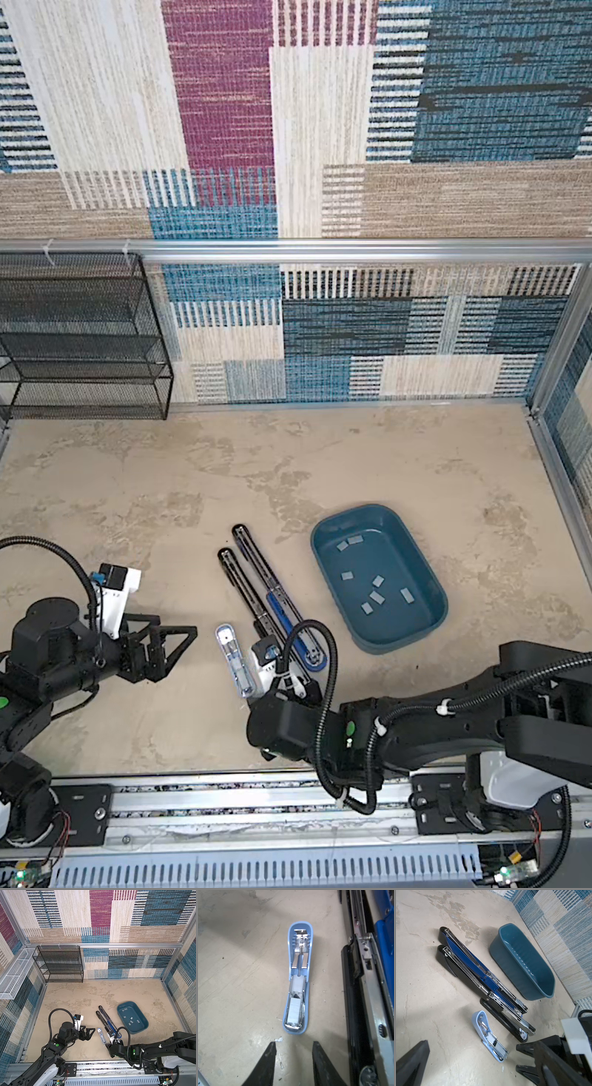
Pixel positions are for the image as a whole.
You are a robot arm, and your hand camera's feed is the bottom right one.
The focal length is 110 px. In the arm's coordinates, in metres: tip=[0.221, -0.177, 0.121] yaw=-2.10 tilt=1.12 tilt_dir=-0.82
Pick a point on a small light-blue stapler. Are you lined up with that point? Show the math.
Small light-blue stapler: at (489, 1035)
Spot straight below the gripper: (443, 1054)
Offset right in the image ≈ 0.078 m
Offset up in the image ≈ 0.028 m
Image right, in the arm's axes = (cos(yaw), sin(yaw)) = (cos(-2.10), sin(-2.10)) = (-0.505, -0.863)
Image up, in the arm's axes = (-sin(yaw), cos(yaw)) = (0.863, -0.505)
Move = offset right × image right + offset up × image up = 0.078 × (-0.505, -0.863) + 0.028 × (0.863, -0.505) = (-0.015, -0.081) m
Target = tip + move = (0.221, -0.177) + (-0.015, -0.081) = (0.206, -0.258) m
Distance to move = √((-0.015)² + (-0.081)²) = 0.082 m
Lined up (within 0.02 m)? 0.082 ≥ 0.02, so no
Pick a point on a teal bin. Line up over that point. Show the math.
Teal bin: at (521, 984)
Spot straight below the gripper: (443, 1054)
Offset right in the image ≈ 0.194 m
Offset up in the image ≈ 0.167 m
Image right, in the arm's axes = (cos(yaw), sin(yaw)) = (cos(-2.10), sin(-2.10)) = (-0.505, -0.863)
Image up, in the arm's axes = (-sin(yaw), cos(yaw)) = (0.863, -0.505)
Move = offset right × image right + offset up × image up = 0.194 × (-0.505, -0.863) + 0.167 × (0.863, -0.505) = (0.046, -0.252) m
Target = tip + move = (0.221, -0.177) + (0.046, -0.252) = (0.267, -0.429) m
Distance to move = √(0.046² + (-0.252)²) = 0.256 m
Lined up before moving (within 0.02 m)? 0.256 ≥ 0.02, so no
